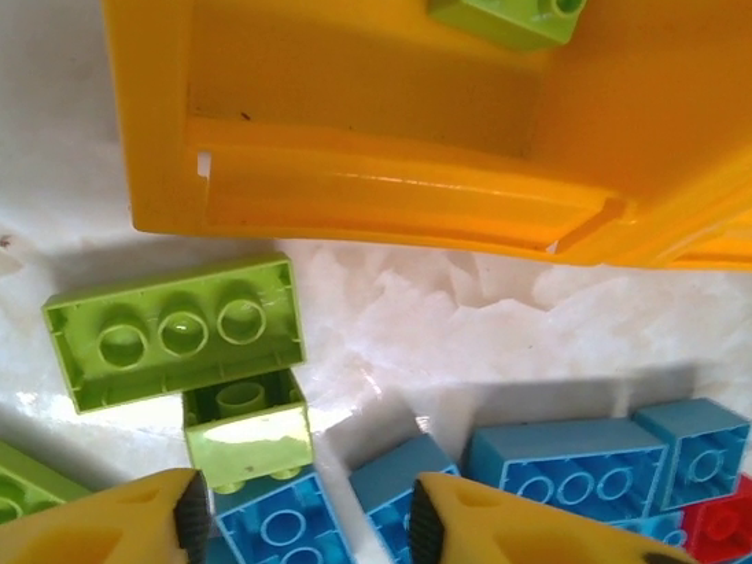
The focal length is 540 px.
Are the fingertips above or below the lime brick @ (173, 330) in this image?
below
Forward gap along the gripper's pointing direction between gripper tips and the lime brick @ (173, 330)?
2.3 in
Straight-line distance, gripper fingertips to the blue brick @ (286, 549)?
3.2 in
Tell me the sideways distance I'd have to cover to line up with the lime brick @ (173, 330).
1.4 in to the left
